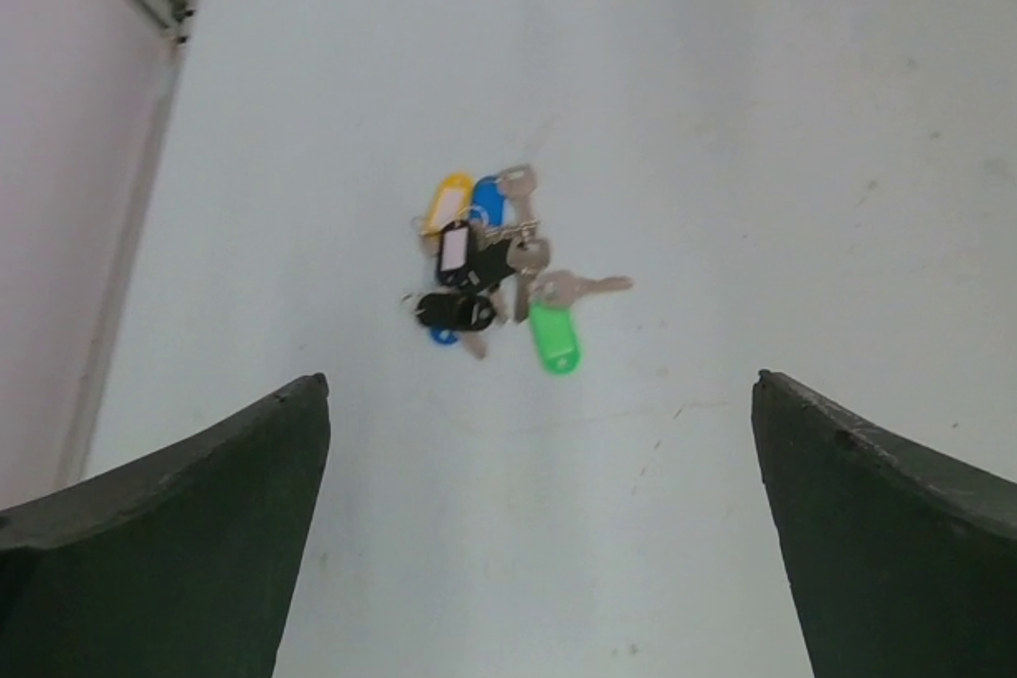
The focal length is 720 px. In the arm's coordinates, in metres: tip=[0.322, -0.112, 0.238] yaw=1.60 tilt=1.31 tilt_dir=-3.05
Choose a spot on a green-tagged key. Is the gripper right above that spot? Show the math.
Green-tagged key: at (550, 321)
Going straight down, the gripper lands at: (645, 534)
Offset right in the image ≈ -0.047 m
Offset up in the image ≈ 0.116 m
Image right, in the arm's axes = (cos(yaw), sin(yaw)) = (cos(1.60), sin(1.60)) = (-0.029, 1.000)
Image up, in the arm's axes = (-sin(yaw), cos(yaw)) = (-1.000, -0.029)
Move = offset right * image right + offset up * image up = -0.047 * (-0.029, 1.000) + 0.116 * (-1.000, -0.029) = (-0.115, -0.050) m
Target = tip + move = (0.322, -0.112) + (-0.115, -0.050) = (0.207, -0.162) m
Distance to move = sqrt((-0.115)^2 + (-0.050)^2) = 0.125 m
Lined up (within 0.02 m)? 0.125 >= 0.02, so no
